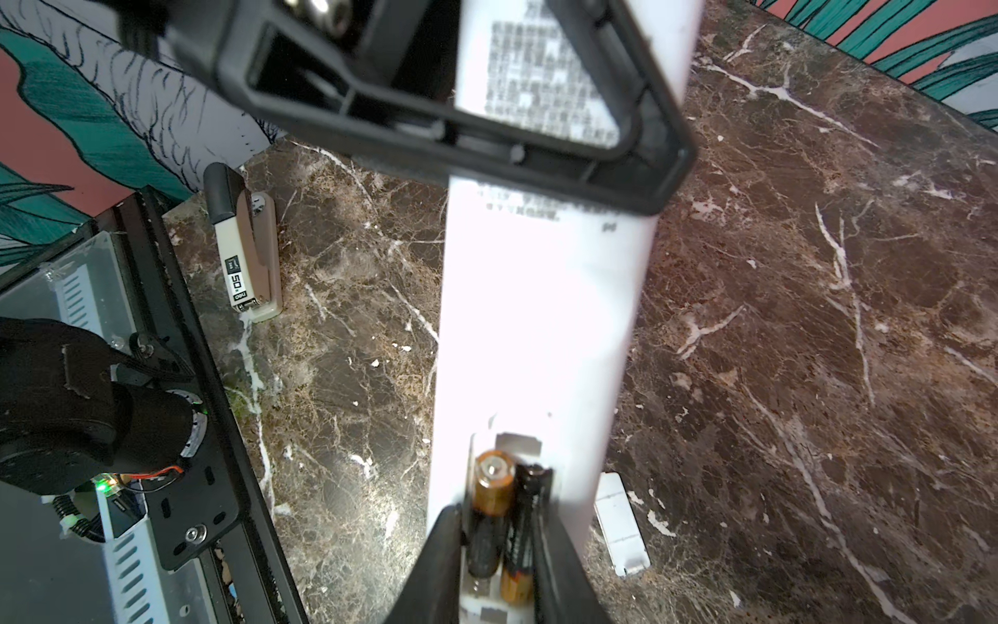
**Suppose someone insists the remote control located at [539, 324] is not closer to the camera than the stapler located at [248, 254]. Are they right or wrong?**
wrong

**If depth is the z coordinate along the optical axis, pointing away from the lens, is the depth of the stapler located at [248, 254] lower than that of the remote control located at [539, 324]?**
no

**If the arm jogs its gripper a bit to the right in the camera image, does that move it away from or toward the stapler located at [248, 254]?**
away from

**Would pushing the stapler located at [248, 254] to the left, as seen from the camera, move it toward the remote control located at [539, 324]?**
no

